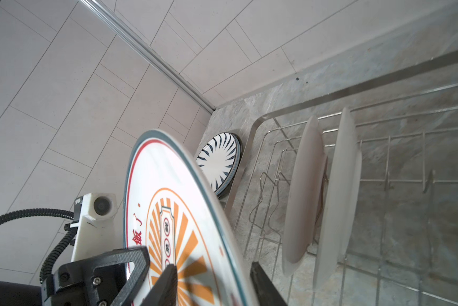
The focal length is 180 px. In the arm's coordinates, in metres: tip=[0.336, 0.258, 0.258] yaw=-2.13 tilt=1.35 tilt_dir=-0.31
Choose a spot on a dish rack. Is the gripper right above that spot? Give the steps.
Dish rack: pixel (392, 279)
Where the gripper would land: (211, 271)
Gap right in the image ≈ 0.047 m
Gap up in the image ≈ 0.031 m (measured in the arm's xy plane; from this camera angle, the point appears below the landing spot)
Image right, in the arm's axes = (cos(yaw), sin(yaw)) = (cos(-2.13), sin(-2.13)) = (-0.531, -0.848)
Image up, in the arm's axes = (-sin(yaw), cos(yaw)) = (0.848, -0.531)
Move = gap right * image right + gap up * image up = 0.047 * (-0.531, -0.848) + 0.031 * (0.848, -0.531) = (0.001, -0.056) m
New position = tip + move = (0.336, 0.258) + (0.001, -0.056) = (0.337, 0.202) m
Length of the move = sqrt(0.001^2 + (-0.056)^2) = 0.056 m
Lined up (within 0.02 m)? 0.056 >= 0.02, so no
